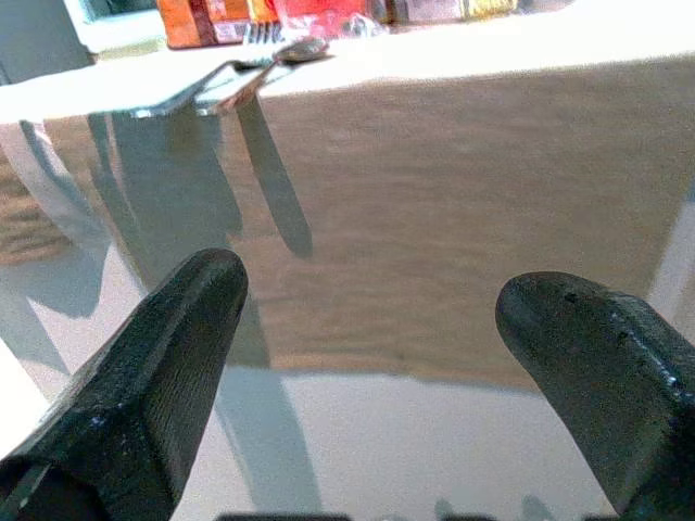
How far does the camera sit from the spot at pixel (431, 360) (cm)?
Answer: About 31.0 cm.
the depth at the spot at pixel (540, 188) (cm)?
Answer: Its depth is about 21.7 cm.
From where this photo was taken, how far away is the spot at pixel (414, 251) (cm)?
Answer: Estimated at 25.6 cm.
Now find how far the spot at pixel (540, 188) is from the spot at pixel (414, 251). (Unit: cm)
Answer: They're about 7.5 cm apart.
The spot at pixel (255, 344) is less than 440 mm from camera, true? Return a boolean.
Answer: True
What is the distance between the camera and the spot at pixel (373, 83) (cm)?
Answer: Around 20.8 cm.
